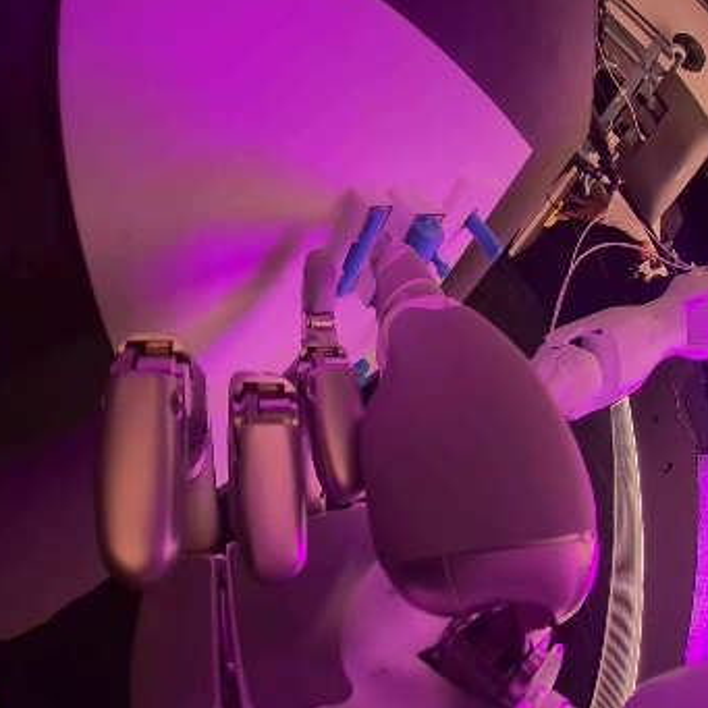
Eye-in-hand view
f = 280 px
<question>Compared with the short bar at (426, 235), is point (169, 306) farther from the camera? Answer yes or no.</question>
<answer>No.</answer>
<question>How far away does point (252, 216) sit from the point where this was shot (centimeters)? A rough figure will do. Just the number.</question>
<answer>10</answer>
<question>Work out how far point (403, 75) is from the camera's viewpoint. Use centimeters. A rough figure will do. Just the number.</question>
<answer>9</answer>
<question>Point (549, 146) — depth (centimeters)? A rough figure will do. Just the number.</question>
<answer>30</answer>
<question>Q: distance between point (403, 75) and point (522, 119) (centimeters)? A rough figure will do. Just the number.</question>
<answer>18</answer>
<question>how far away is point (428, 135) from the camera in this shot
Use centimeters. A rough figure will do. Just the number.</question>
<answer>13</answer>
